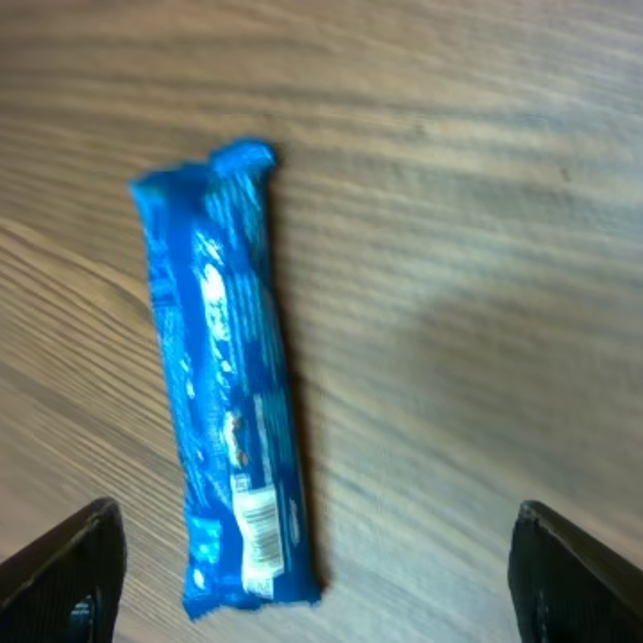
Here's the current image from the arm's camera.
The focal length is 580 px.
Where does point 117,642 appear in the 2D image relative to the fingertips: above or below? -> Point 117,642 appears below the fingertips in the 2D image.
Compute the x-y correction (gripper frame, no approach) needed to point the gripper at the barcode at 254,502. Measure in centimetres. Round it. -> Go 2 cm left and 9 cm down.
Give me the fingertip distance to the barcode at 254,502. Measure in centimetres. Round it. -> roughly 13 cm
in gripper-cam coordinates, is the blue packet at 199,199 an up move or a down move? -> Needs to go up.
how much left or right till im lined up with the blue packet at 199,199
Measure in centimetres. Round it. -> It comes to 4 cm left.
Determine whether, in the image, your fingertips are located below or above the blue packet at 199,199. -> The fingertips appear below the blue packet at 199,199 in the image.
